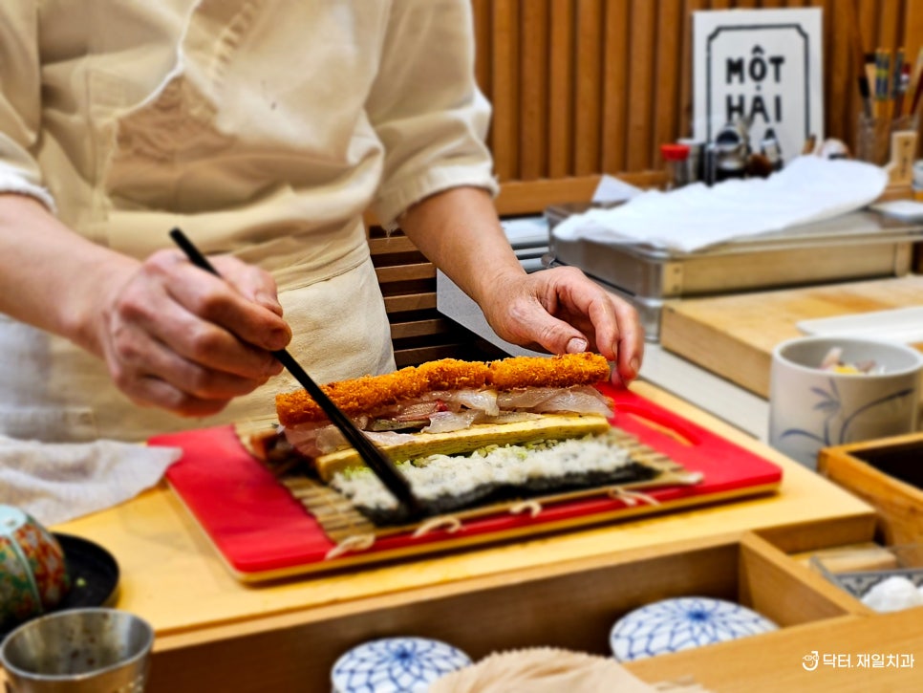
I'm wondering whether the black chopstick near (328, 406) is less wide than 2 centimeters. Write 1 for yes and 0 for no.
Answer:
1
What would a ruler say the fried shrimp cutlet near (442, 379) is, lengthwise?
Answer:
about 23.7 centimeters
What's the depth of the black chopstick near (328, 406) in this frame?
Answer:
about 112.0 centimeters
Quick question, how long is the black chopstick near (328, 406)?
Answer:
about 25.2 centimeters
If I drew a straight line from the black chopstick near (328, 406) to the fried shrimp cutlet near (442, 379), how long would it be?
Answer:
about 10.7 centimeters
